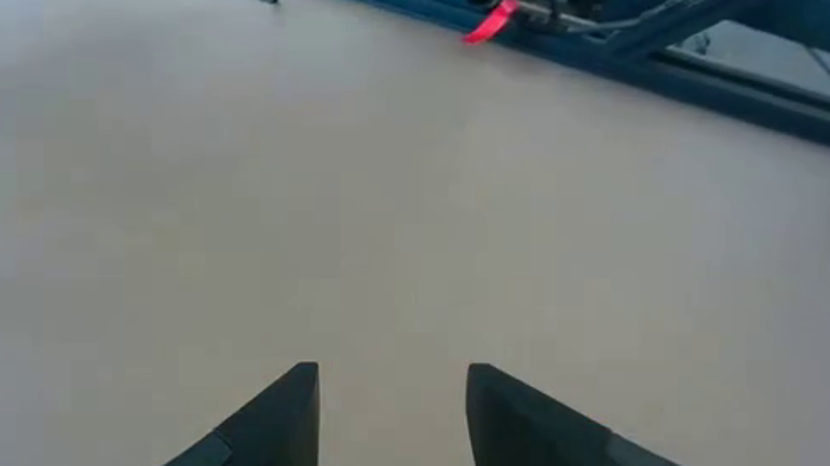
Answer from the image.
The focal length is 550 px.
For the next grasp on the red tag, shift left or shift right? Right.
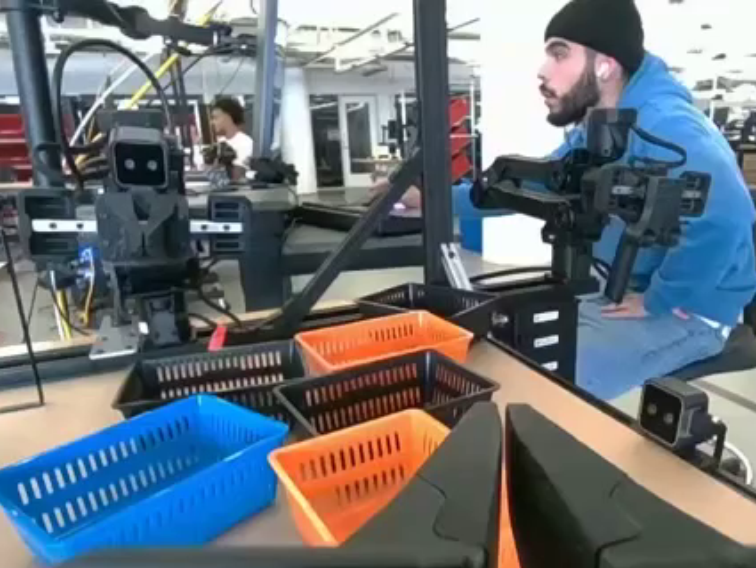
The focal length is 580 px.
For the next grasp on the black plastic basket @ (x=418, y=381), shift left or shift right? Left.
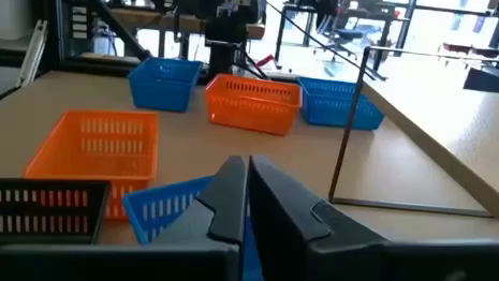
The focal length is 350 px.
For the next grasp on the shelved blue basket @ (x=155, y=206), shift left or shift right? Left.
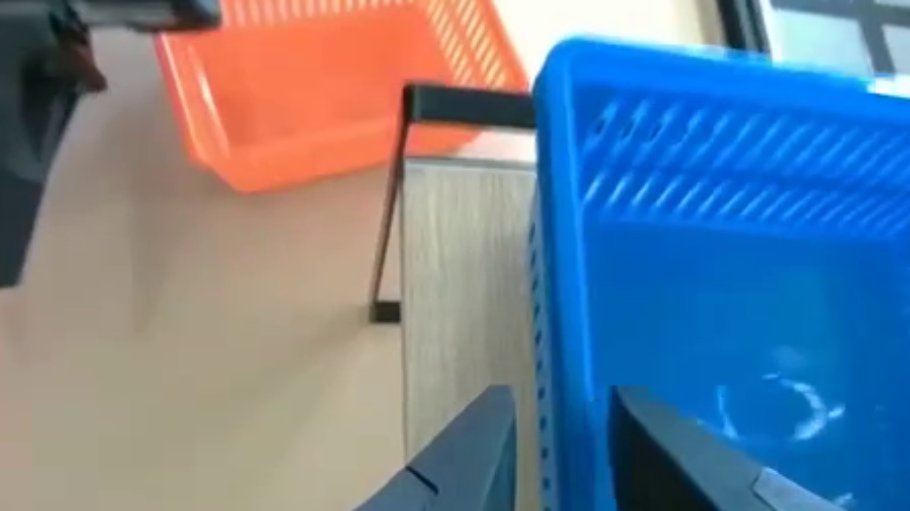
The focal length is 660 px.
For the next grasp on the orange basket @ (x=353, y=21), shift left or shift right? Left.
